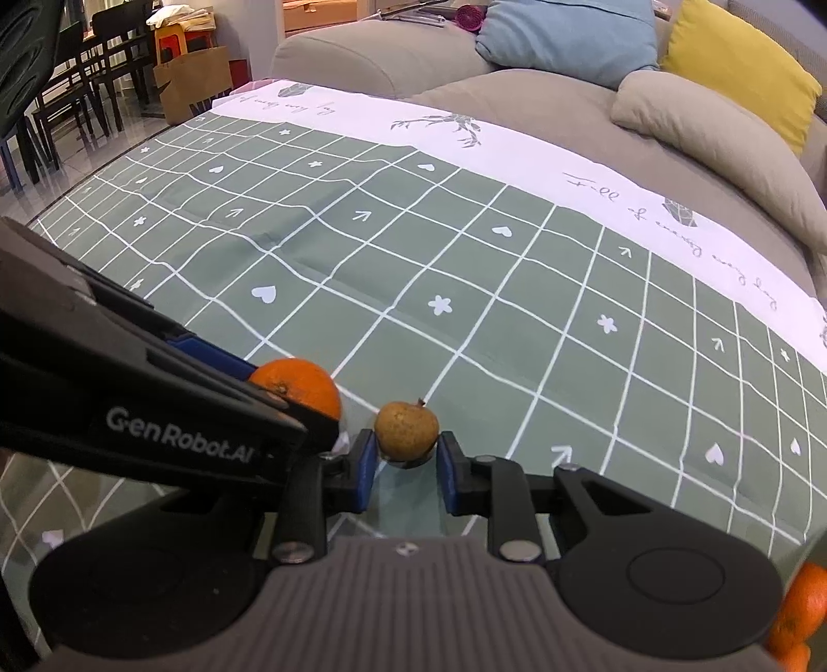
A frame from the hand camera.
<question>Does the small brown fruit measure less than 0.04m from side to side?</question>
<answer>yep</answer>
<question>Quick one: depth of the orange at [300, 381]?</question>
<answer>approx. 0.153m</answer>
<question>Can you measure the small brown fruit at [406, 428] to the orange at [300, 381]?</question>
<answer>approx. 0.048m</answer>
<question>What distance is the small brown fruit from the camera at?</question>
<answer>approx. 0.139m</answer>
